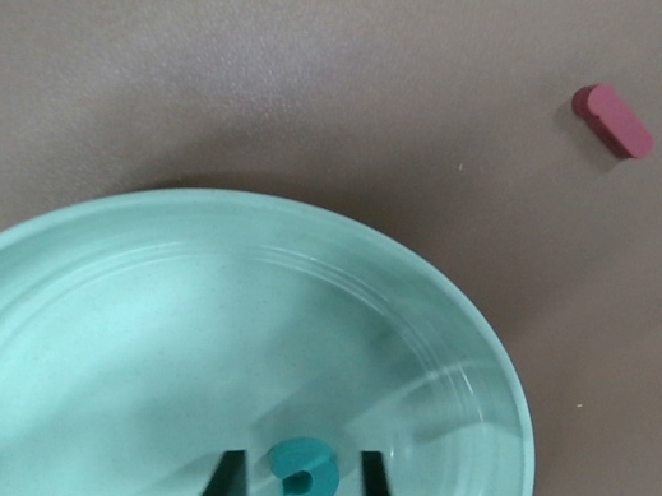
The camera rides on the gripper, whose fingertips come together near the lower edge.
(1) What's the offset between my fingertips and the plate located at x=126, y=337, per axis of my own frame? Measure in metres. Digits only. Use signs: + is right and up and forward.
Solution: [-0.049, +0.051, -0.018]
